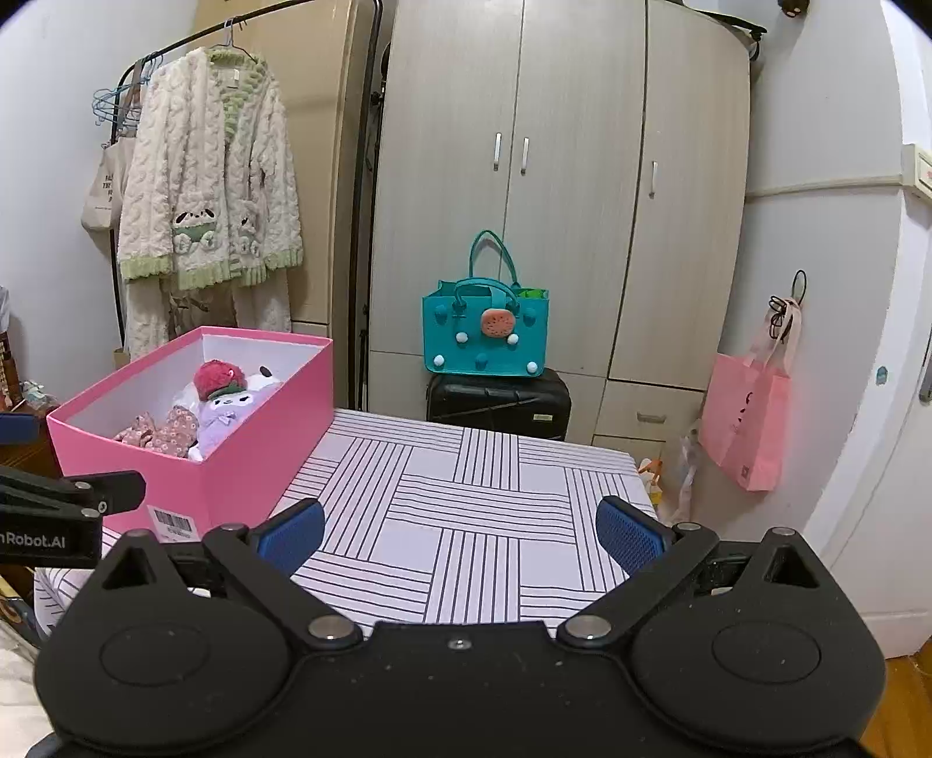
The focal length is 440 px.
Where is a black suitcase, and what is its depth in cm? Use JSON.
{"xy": [498, 403], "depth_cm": 101.5}
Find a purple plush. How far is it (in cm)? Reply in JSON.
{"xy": [225, 417], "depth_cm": 36.8}
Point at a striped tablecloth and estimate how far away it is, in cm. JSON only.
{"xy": [466, 502], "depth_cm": 42.0}
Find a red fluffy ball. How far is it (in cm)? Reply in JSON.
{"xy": [217, 378], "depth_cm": 40.0}
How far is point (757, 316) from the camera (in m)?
0.94
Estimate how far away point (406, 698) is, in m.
0.04
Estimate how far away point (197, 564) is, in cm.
7.8
